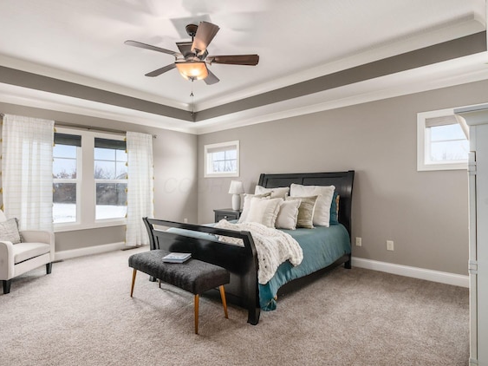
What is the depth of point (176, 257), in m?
2.66
